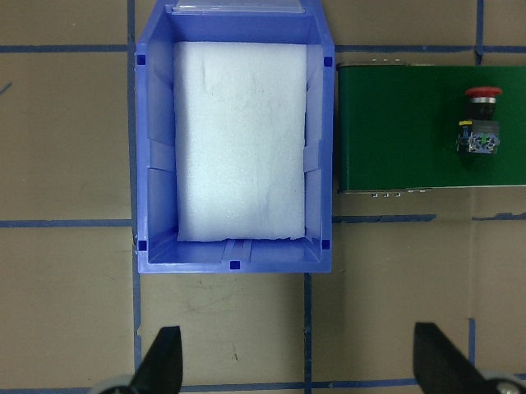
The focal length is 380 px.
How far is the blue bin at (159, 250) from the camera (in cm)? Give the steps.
True span ≈ 20.1 cm
Edge pixels: (136, 136), (331, 136)
Span in the image = 331 - 136 = 195 px
Depth = focal length × true span / span in the image = 380 × 20.1 / 195 = 39.2 cm
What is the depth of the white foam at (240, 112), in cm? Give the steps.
True span ≈ 25.4 cm
Edge pixels: (240, 43), (240, 237)
Span in the image = 237 - 43 = 194 px
Depth = focal length × true span / span in the image = 380 × 25.4 / 194 = 49.8 cm
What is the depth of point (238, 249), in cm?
45.6
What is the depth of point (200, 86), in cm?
49.4
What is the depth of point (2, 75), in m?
0.514
